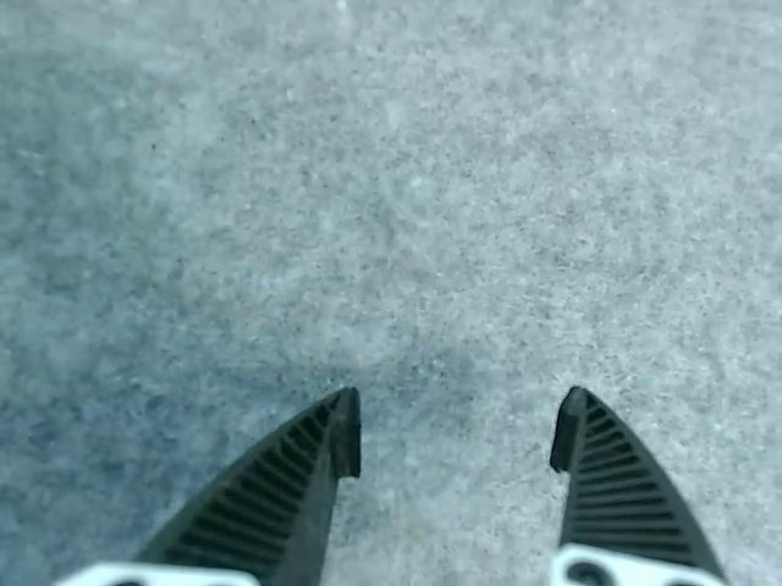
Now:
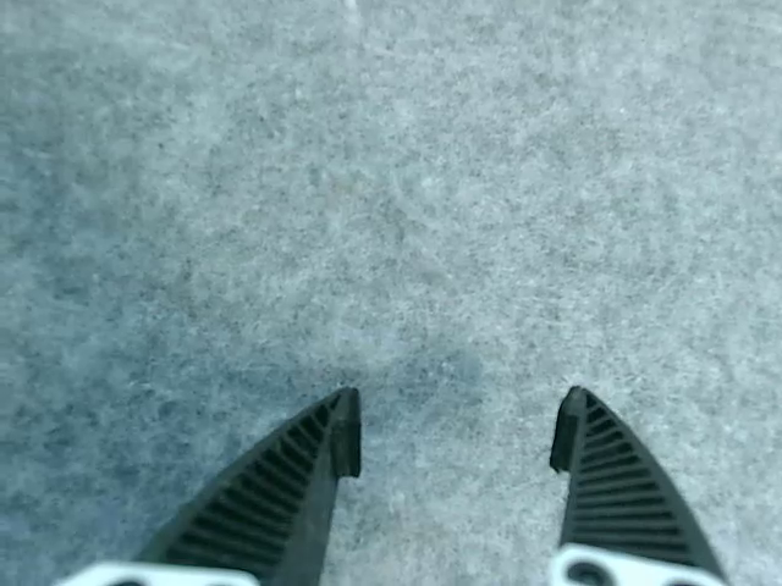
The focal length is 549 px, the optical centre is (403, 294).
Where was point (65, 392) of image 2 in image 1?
[51, 386]
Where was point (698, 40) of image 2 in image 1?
[689, 41]
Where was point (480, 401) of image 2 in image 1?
[471, 398]
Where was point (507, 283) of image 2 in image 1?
[498, 282]
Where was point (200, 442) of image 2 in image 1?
[188, 437]
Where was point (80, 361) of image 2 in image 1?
[67, 356]
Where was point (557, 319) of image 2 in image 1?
[548, 317]
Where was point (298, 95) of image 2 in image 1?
[290, 98]
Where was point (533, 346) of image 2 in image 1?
[523, 344]
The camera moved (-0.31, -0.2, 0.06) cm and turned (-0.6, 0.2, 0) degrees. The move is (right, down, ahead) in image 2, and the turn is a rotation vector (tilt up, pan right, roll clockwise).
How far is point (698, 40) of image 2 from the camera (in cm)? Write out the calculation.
Match in image 1: (689, 41)
Lens distortion: small
Corrected for the turn = (689, 41) rotated by (0.6, -0.2, 0) degrees = (688, 34)
Disparity in x = 688 - 698 = -10 px
Pixels from centre = 688 - 403 = 285 px
Depth = (focal length * move right - pixels from centre * move ahead) / disparity = (549 * (-0.31) - 285 * 0.06) / (-10) = (-170.19 - 17.1) / (-10) = -187.29 / (-10) = 18.7 cm
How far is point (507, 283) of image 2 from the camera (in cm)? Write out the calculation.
Match in image 1: (498, 282)
Lens distortion: small
Corrected for the turn = (498, 282) rotated by (0.6, -0.2, 0) degrees = (496, 276)
Disparity in x = 496 - 507 = -11 px
Pixels from centre = 496 - 403 = 93 px
Depth = (focal length * move right - pixels from centre * move ahead) / disparity = (549 * (-0.31) - 93 * 0.06) / (-11) = (-170.19 - 5.58) / (-11) = -175.77 / (-11) = 16.0 cm
